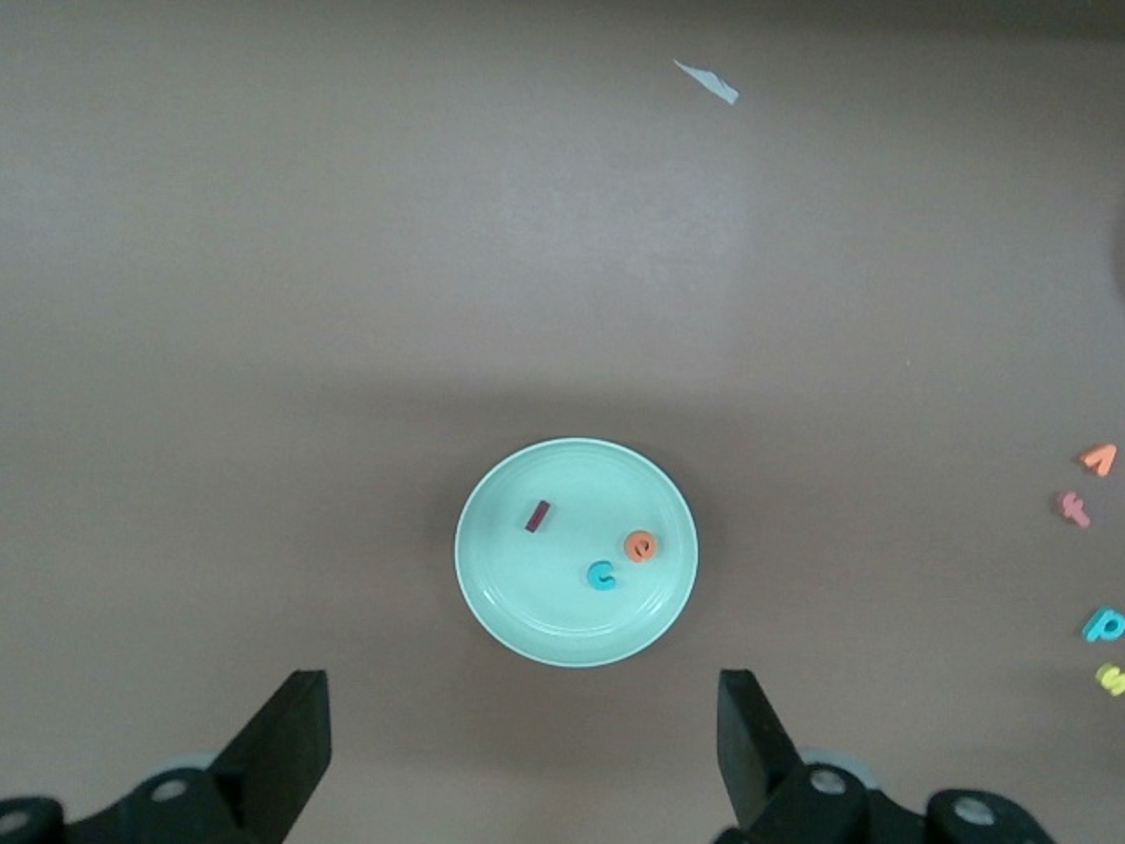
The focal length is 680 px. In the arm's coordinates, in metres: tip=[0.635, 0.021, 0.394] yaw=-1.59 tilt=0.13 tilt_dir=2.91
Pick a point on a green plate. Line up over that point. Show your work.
Green plate: at (529, 589)
Spot straight below the gripper: (569, 399)
Gap right in the picture: about -0.036 m
Gap up in the picture: about -0.163 m
Picture right, in the arm's axes = (cos(yaw), sin(yaw)) = (cos(-1.59), sin(-1.59)) = (-0.019, -1.000)
Picture up, in the arm's axes = (-sin(yaw), cos(yaw)) = (1.000, -0.019)
Move = gap right * picture right + gap up * picture up = -0.036 * (-0.019, -1.000) + (-0.163) * (1.000, -0.019) = (-0.162, 0.039) m
New position = tip + move = (0.635, 0.021) + (-0.162, 0.039) = (0.473, 0.060) m
Distance to move = sqrt((-0.162)^2 + 0.039^2) = 0.167 m
Lined up before moving (within 0.02 m)? 0.167 >= 0.02, so no
